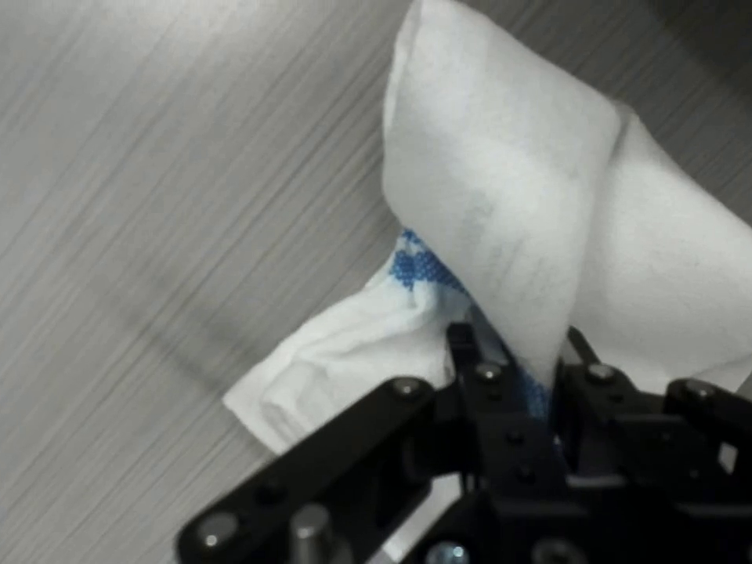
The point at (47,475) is 0 cm above the table.
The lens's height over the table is 18 cm.
